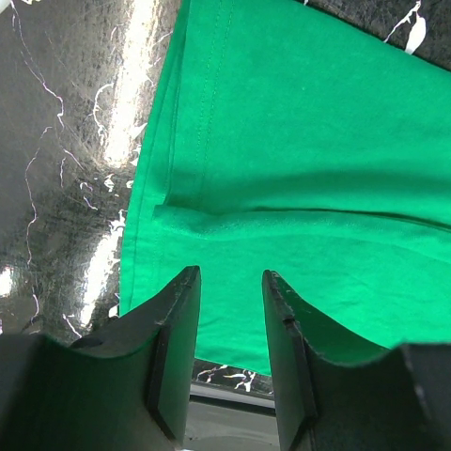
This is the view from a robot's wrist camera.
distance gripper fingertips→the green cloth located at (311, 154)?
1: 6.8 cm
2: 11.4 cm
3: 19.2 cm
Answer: 2
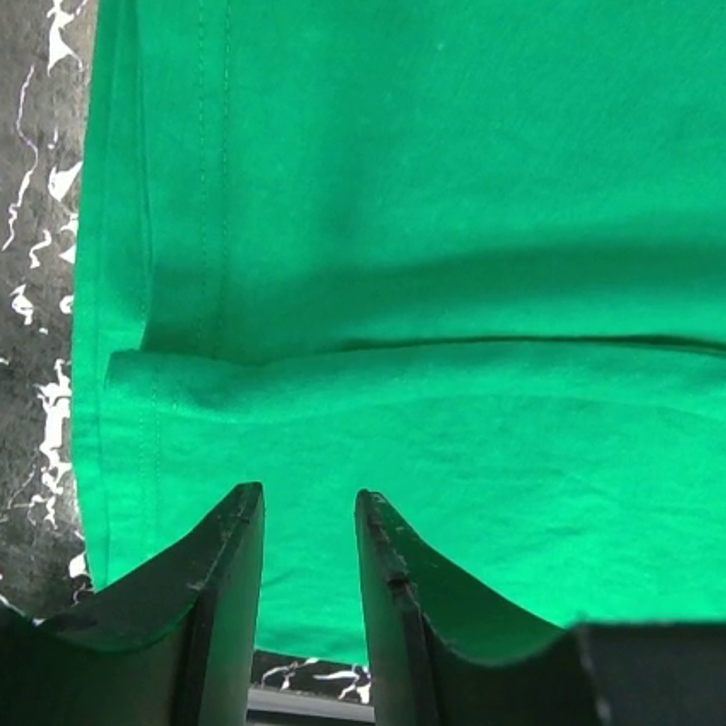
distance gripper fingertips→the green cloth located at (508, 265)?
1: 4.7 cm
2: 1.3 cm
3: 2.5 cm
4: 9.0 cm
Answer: 4
